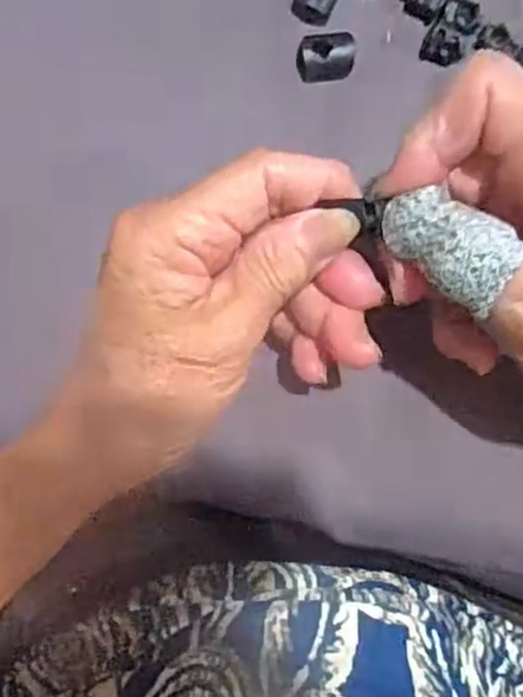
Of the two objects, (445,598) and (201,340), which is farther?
(445,598)

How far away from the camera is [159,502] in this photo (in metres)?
0.349

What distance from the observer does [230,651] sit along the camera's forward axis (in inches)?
11.09

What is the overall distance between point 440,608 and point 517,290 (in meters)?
0.156

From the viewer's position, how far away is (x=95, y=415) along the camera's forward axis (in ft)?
0.733

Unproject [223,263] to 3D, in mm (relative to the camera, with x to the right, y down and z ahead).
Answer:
(-13, -26, 239)

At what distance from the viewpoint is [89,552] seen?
0.337 m

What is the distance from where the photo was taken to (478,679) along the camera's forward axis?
290 mm

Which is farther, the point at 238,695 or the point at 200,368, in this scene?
the point at 238,695

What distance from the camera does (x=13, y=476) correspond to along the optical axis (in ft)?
0.752

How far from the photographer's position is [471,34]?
0.300 m

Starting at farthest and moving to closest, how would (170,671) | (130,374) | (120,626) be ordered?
1. (120,626)
2. (170,671)
3. (130,374)

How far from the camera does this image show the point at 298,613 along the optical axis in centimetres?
29.5

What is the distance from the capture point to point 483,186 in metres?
0.238

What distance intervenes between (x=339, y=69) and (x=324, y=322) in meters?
0.103

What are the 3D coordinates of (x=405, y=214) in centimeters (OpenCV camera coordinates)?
(4.3, -3.9, 23.2)

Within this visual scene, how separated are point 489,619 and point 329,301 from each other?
0.172m

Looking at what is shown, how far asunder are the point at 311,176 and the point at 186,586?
0.570 feet

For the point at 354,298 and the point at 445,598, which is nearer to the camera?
the point at 354,298

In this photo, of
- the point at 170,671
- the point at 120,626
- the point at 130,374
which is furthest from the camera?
the point at 120,626

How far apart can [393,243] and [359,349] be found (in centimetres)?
3.5

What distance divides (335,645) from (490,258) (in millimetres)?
160

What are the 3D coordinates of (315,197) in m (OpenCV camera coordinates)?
(0.016, -0.046, 0.237)
